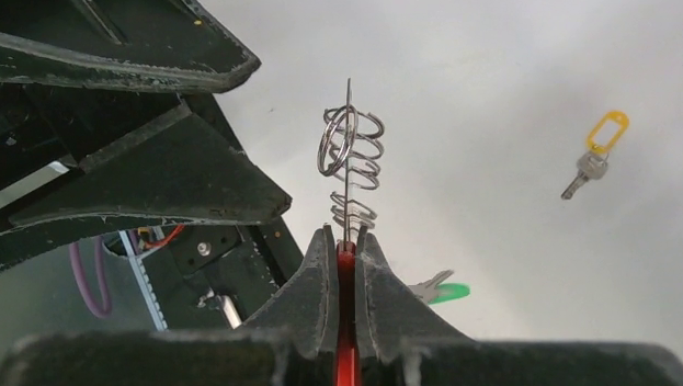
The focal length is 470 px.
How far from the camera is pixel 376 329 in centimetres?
7.7

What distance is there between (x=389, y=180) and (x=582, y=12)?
27.0 cm

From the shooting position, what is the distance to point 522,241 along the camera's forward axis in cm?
43.0

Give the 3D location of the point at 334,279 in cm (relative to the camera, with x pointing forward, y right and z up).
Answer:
(10.4, -0.1, -1.9)

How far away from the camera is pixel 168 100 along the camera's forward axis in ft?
0.657

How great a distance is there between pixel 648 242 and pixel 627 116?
0.122m

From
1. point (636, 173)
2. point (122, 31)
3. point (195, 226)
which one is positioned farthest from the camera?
point (195, 226)

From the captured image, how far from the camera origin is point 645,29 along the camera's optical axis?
0.464 meters

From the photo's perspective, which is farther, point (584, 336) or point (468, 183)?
point (468, 183)

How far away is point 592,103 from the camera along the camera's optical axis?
45.3cm

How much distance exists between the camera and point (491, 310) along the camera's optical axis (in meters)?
0.418

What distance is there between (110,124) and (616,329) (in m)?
0.407

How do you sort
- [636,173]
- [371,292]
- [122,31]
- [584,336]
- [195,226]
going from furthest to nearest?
[195,226]
[636,173]
[584,336]
[122,31]
[371,292]

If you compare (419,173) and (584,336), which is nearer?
(584,336)

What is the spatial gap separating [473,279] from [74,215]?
1.130 ft

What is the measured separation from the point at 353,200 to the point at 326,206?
3.4cm

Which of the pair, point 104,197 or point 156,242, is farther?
point 156,242

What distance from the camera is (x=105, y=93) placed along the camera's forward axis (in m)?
0.182

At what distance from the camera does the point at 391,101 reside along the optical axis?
0.503 meters

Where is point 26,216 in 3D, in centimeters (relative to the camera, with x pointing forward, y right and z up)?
(17.0, -11.2, -0.8)

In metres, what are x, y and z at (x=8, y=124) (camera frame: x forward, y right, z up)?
(0.164, -0.115, 0.024)

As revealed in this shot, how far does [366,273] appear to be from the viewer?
4.18 inches

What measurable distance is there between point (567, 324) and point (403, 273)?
147mm
